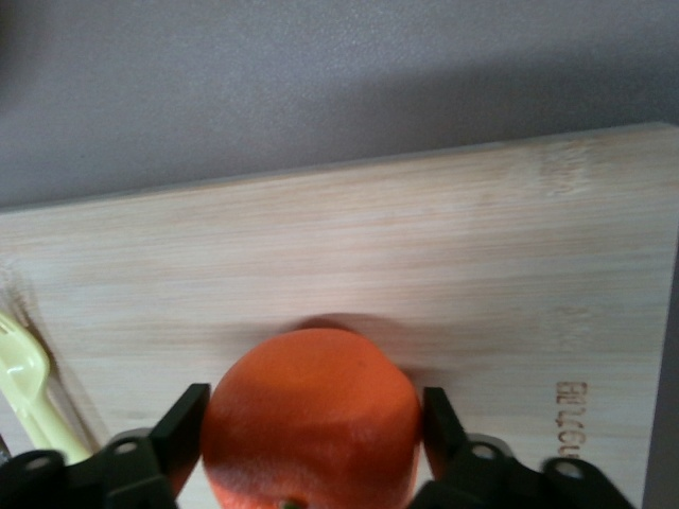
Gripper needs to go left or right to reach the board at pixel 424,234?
Right.

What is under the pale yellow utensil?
A light wooden board

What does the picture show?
Black gripper jaws sit on either side of a round orange-red fruit over a light wooden board, with a pale yellow utensil at the left and a grey surface behind.

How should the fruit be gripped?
Gently, from both sides, without squeezing hard

